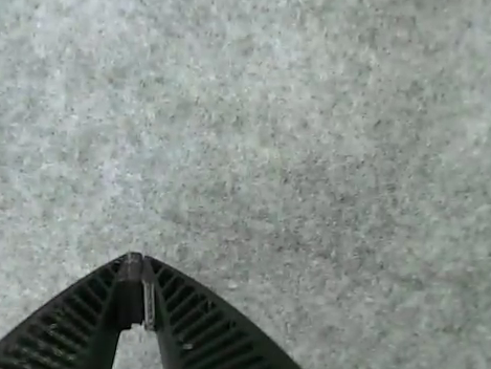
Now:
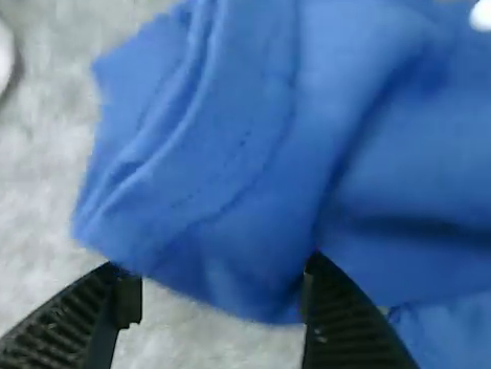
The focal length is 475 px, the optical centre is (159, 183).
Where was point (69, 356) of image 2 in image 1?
on the gripper
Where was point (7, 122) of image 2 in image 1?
out of view
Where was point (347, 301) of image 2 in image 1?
on the gripper
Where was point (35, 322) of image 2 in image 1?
on the gripper
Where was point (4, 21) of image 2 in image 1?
out of view
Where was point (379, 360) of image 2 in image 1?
on the gripper
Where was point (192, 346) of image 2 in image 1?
out of view
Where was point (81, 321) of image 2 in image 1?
on the gripper
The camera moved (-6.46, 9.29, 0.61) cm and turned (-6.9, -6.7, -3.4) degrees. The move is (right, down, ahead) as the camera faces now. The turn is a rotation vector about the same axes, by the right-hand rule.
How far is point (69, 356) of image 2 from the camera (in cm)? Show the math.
Same point in image 1: it moves with the camera, so can't triangulate
Estimated depth: about 9.0 cm
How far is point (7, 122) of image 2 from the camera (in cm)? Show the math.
Same point in image 1: out of view, so can't triangulate
Estimated depth: about 16.0 cm
